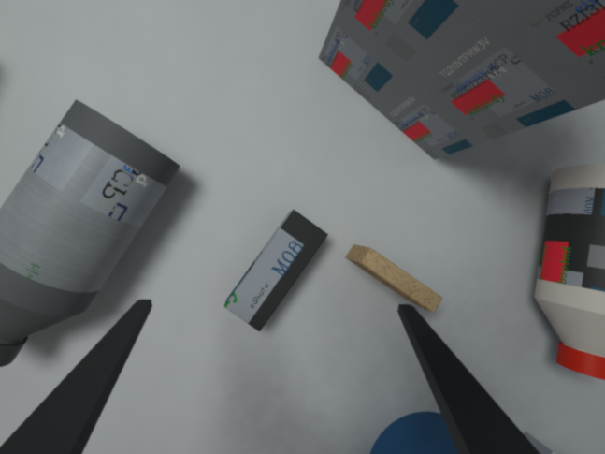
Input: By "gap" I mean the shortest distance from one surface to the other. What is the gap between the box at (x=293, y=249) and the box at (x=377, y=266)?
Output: 0.023 metres
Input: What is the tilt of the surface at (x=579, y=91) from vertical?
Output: 0 degrees
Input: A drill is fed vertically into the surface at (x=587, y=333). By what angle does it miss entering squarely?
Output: 57 degrees
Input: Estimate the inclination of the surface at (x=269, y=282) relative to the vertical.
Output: 90 degrees
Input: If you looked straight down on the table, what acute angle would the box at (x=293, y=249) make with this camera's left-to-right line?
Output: 54 degrees
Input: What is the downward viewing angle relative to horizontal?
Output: 82 degrees
